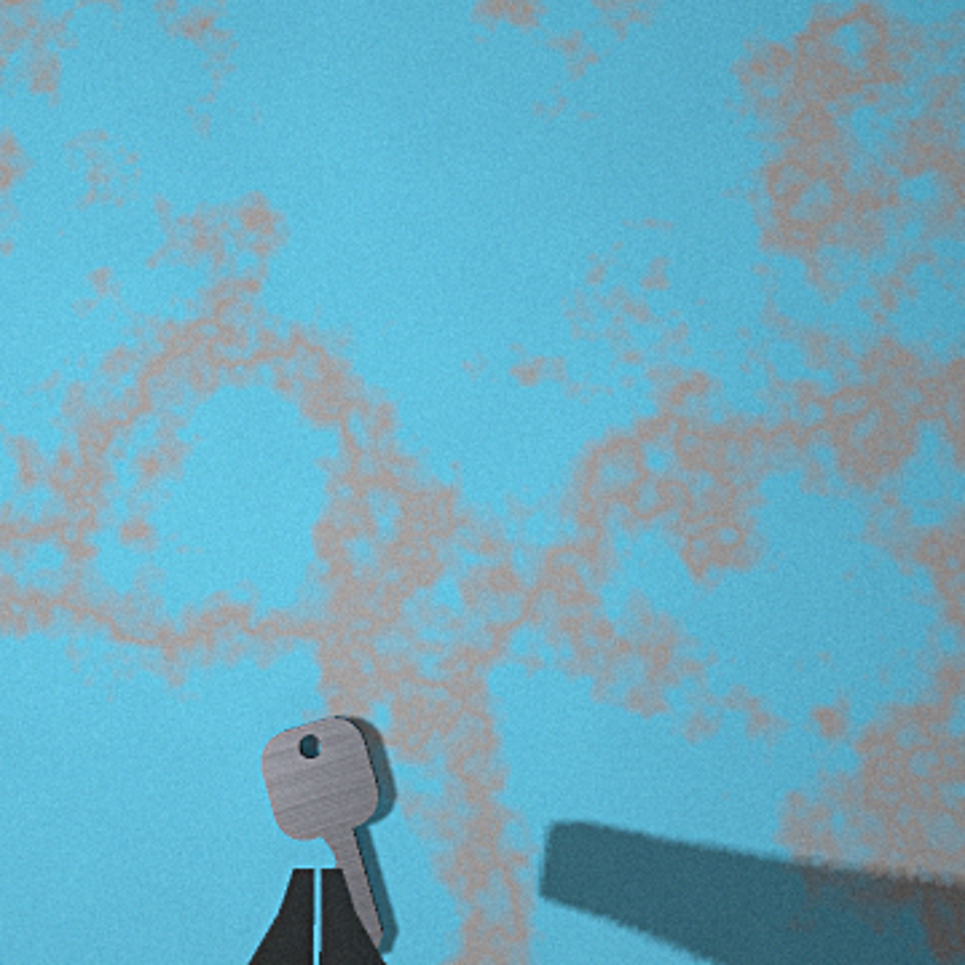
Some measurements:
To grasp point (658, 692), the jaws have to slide right.
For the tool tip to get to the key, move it 0.2 centimeters right, 0.0 centimeters up and 3.6 centimeters forward.
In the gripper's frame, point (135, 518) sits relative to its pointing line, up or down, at 4.6 centimeters up.
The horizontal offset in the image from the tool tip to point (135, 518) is 3.3 centimeters left.
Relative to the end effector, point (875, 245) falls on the right.
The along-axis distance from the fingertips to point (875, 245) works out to 4.5 centimeters.
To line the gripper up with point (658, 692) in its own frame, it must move 1.8 centimeters up.
